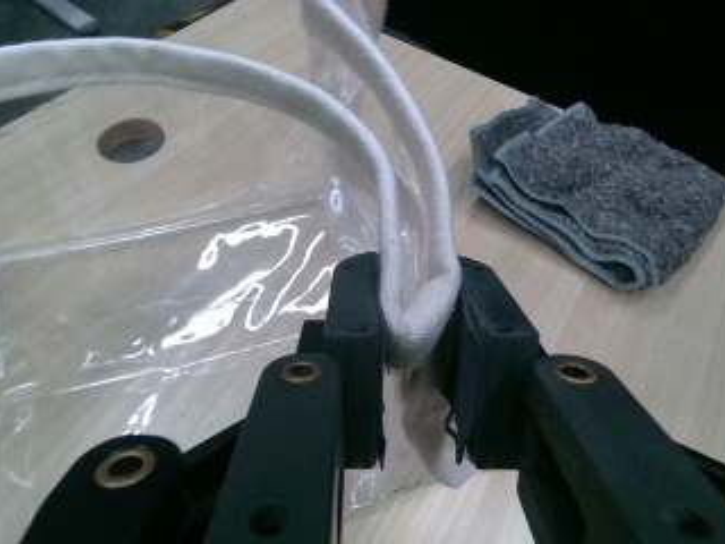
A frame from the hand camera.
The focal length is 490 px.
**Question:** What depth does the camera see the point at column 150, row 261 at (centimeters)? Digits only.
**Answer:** 30.7

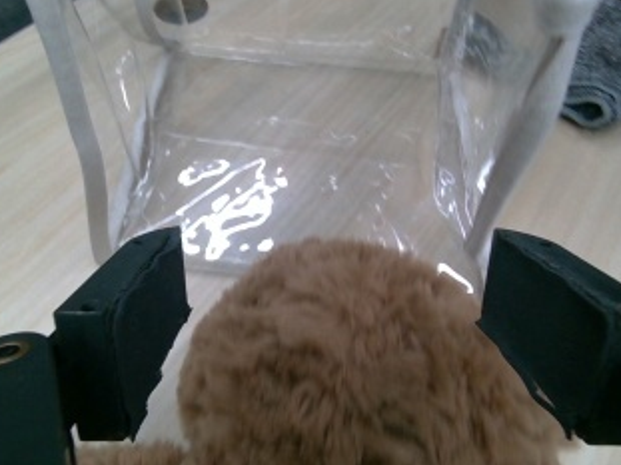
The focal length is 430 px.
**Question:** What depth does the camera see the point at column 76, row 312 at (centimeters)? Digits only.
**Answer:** 6.7

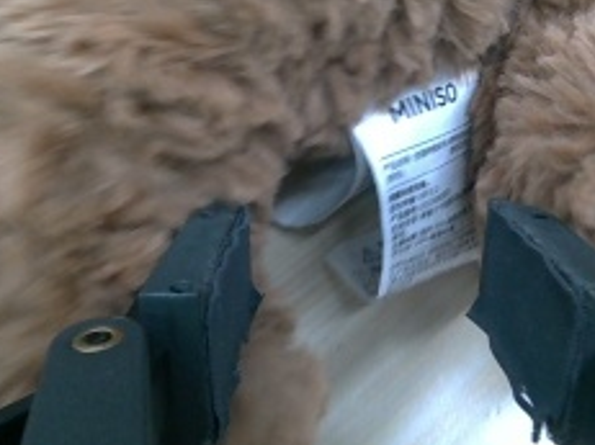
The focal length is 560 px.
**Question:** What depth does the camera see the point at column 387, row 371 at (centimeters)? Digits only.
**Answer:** 13.3

